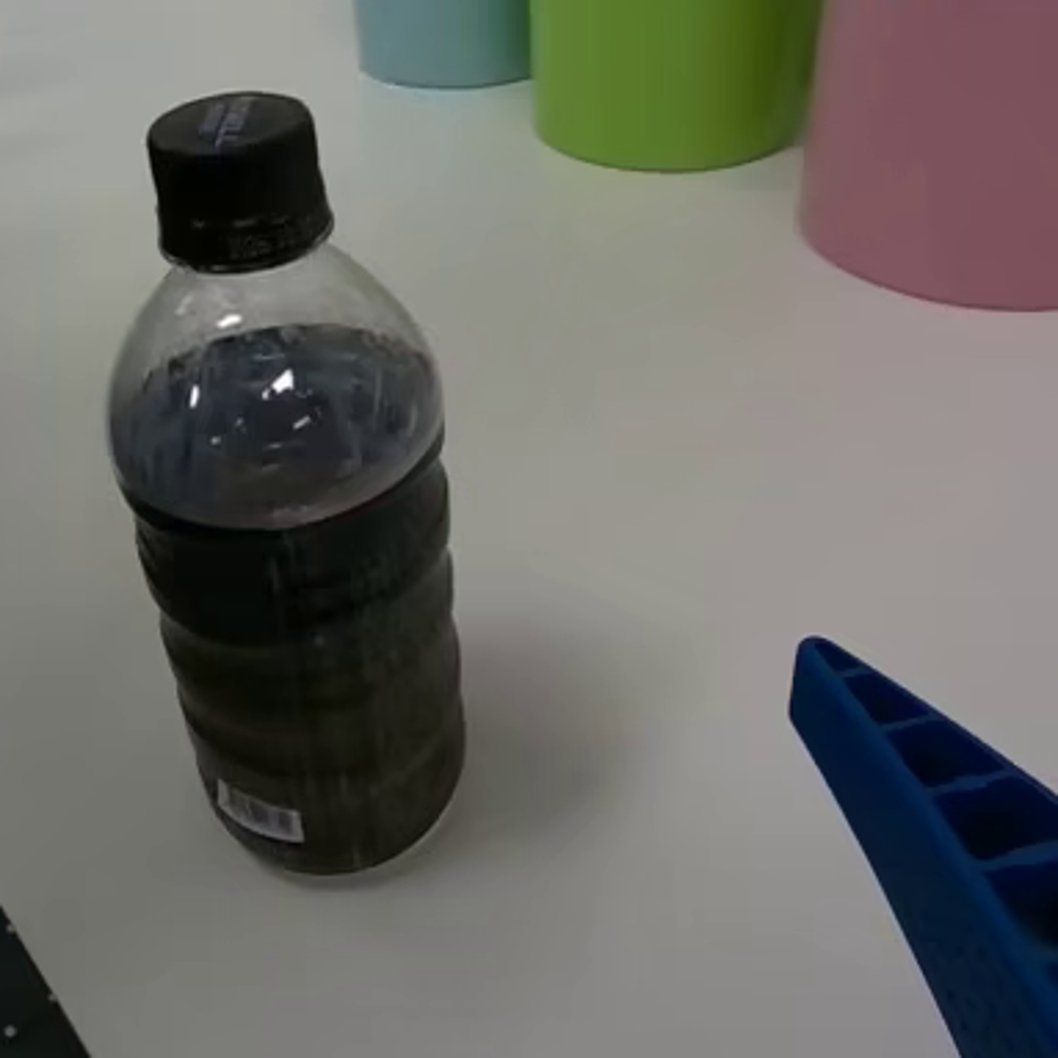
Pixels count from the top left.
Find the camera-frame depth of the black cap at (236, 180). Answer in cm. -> The camera is 18.4 centimetres from the black cap at (236, 180).
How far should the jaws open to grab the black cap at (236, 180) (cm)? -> It measures about 2.8 centimetres.
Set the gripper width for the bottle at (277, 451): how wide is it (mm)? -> Something like 62 millimetres.
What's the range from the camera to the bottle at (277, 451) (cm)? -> About 19.6 centimetres from the camera.
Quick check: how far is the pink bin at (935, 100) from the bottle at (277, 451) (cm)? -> Around 34.4 centimetres.
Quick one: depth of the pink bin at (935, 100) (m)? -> Around 0.419 metres.
